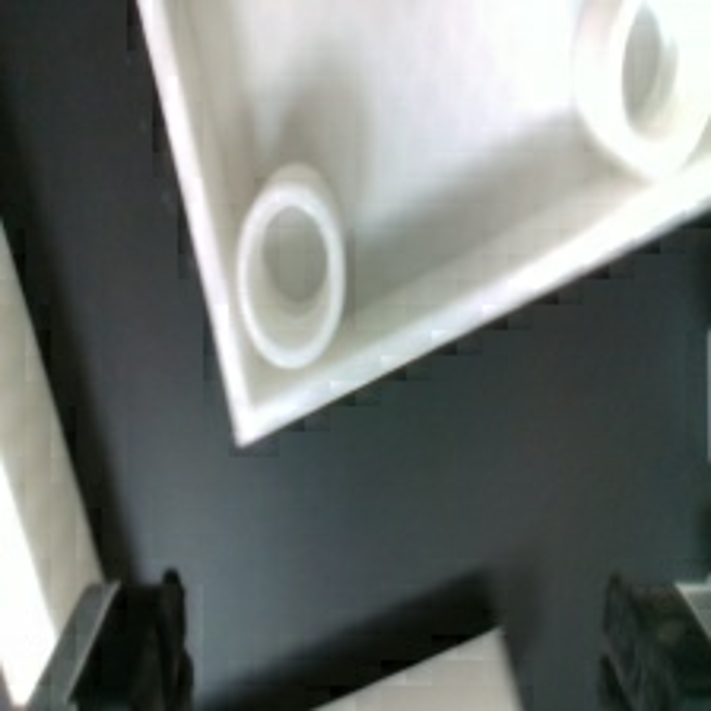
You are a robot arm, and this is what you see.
distance the spot at x=522, y=68 to the large white panel located at x=445, y=223 - 1.5 inches.
the spot at x=242, y=112 z-depth - 6.6 inches.
the large white panel located at x=445, y=223 camera range - 7.0 inches.
the spot at x=471, y=236 distance from lens - 7.0 inches.
distance from camera to the spot at x=99, y=147 - 6.7 inches.
